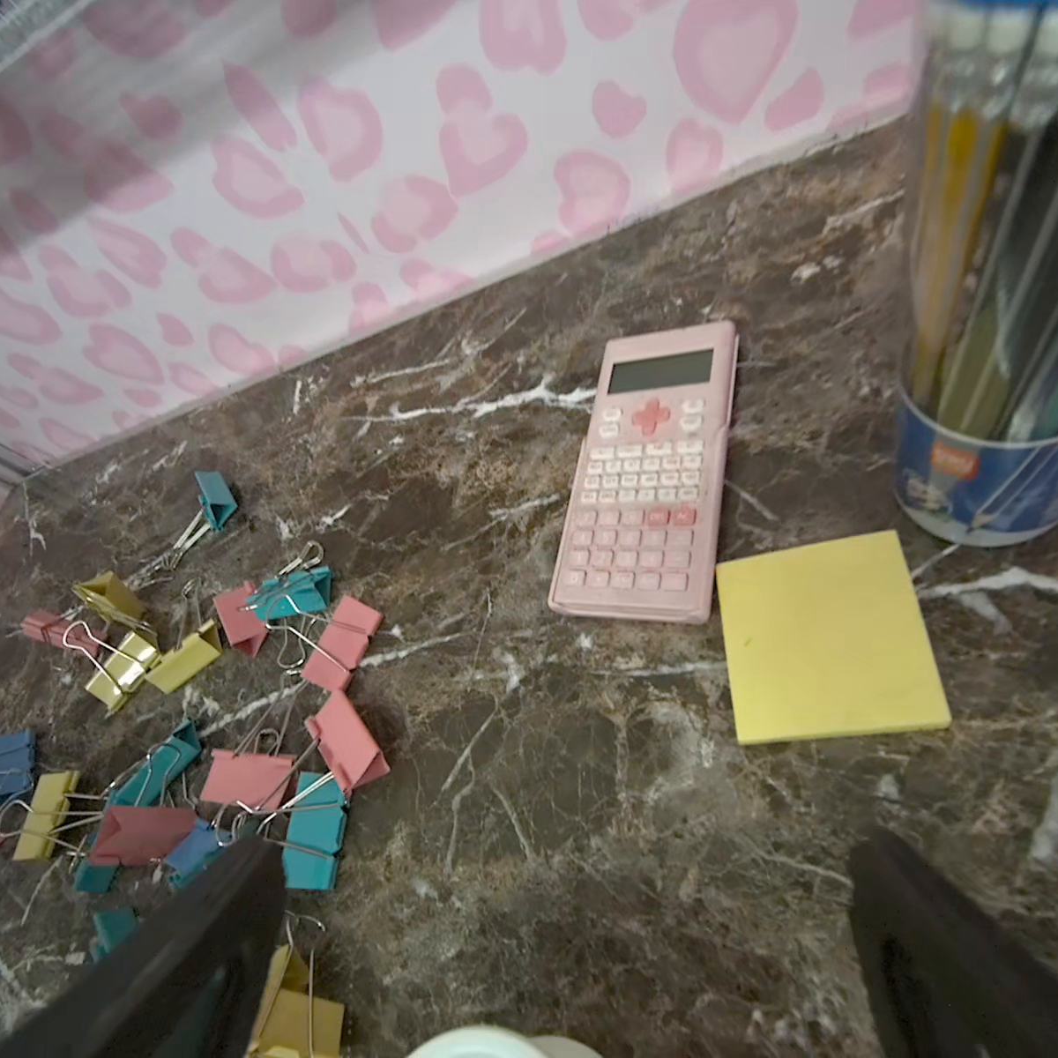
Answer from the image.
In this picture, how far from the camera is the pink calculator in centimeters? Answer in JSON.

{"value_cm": 28.9}

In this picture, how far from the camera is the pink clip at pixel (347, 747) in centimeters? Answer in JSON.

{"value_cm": 31.4}

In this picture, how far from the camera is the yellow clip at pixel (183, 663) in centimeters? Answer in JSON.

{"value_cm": 41.6}

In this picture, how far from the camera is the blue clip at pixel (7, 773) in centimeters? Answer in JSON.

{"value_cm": 44.3}

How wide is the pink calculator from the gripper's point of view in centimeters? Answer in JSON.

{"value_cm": 7.9}

